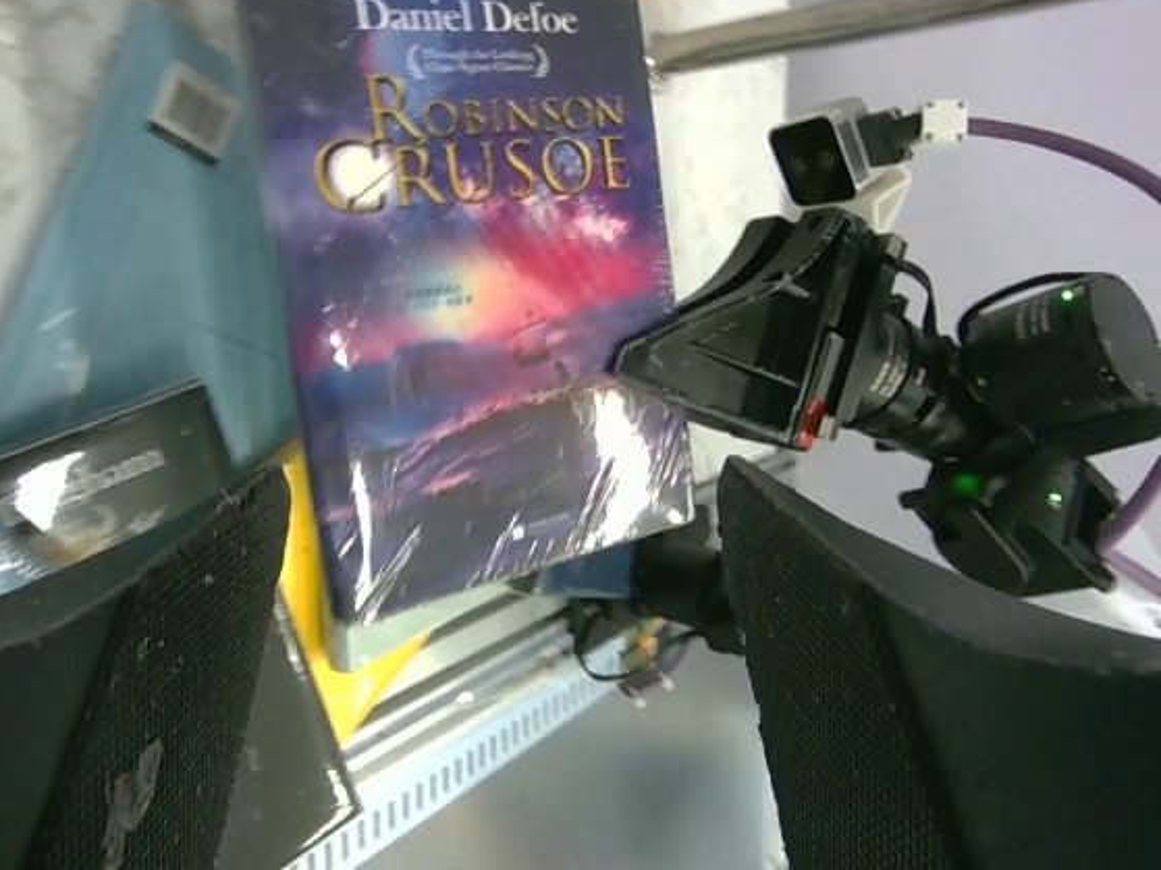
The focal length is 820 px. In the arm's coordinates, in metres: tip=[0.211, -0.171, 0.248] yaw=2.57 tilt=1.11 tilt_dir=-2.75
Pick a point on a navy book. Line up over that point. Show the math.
Navy book: pixel (462, 189)
Where the gripper would land: (38, 404)
Gap right in the picture: about 0.093 m
Gap up in the picture: about 0.075 m
Picture right, in the arm's axes = (cos(yaw), sin(yaw)) = (cos(2.57), sin(2.57)) = (-0.841, 0.541)
Picture up, in the arm's axes = (-sin(yaw), cos(yaw)) = (-0.541, -0.841)
Move = gap right * picture right + gap up * picture up = 0.093 * (-0.841, 0.541) + 0.075 * (-0.541, -0.841) = (-0.119, -0.013) m
New position = tip + move = (0.211, -0.171) + (-0.119, -0.013) = (0.092, -0.184) m
Length of the move = sqrt((-0.119)^2 + (-0.013)^2) = 0.120 m
Lined up already (within 0.02 m)? 0.120 >= 0.02, so no
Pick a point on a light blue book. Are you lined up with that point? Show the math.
Light blue book: pixel (148, 293)
Where the gripper would land: (38, 404)
Gap right in the picture: about 0.041 m
Gap up in the picture: about 0.042 m
Picture right, in the arm's axes = (cos(yaw), sin(yaw)) = (cos(2.57), sin(2.57)) = (-0.841, 0.541)
Picture up, in the arm's axes = (-sin(yaw), cos(yaw)) = (-0.541, -0.841)
Move = gap right * picture right + gap up * picture up = 0.041 * (-0.841, 0.541) + 0.042 * (-0.541, -0.841) = (-0.057, -0.013) m
New position = tip + move = (0.211, -0.171) + (-0.057, -0.013) = (0.154, -0.184) m
Length of the move = sqrt((-0.057)^2 + (-0.013)^2) = 0.058 m
Lined up (within 0.02 m)? 0.058 >= 0.02, so no
